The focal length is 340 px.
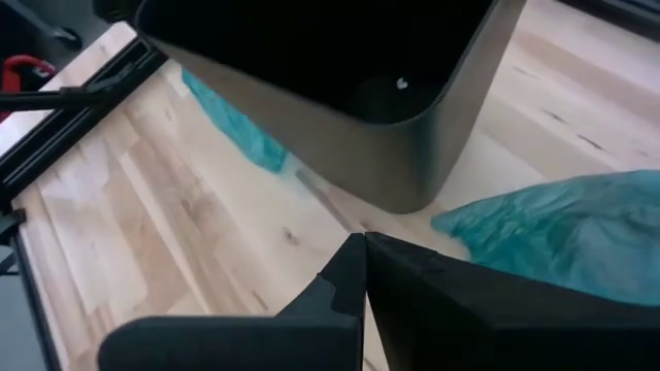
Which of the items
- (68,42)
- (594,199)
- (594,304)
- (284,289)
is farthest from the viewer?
(68,42)

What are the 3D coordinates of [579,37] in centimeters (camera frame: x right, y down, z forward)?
(27.1, -16.4, 36.1)

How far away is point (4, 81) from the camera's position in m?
1.536

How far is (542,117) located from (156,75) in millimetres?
552

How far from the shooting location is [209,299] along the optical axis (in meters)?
0.375

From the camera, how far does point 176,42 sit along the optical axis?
223 millimetres

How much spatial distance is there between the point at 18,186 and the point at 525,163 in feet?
2.363

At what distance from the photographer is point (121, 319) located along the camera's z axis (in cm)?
39.8

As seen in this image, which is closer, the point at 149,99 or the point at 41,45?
the point at 149,99

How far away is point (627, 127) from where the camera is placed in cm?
31.6

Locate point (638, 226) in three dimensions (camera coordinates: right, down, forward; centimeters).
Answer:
(18.4, 2.3, 19.7)

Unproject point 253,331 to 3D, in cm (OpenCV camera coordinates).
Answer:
(-0.9, 1.6, 3.7)

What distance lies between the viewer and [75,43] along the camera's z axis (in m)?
1.902

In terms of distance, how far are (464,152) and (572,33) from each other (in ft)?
0.603

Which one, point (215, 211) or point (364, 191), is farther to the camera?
point (215, 211)

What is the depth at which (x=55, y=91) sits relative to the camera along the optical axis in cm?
48.5

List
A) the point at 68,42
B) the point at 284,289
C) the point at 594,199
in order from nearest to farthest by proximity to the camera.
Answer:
the point at 594,199 → the point at 284,289 → the point at 68,42

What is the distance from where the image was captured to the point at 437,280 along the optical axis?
0.062m

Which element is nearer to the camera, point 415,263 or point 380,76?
point 415,263

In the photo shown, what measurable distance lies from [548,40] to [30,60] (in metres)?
2.261

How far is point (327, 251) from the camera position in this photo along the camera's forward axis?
14.04 inches

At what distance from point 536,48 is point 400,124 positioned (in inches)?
13.67

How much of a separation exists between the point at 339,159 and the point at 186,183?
0.991 ft
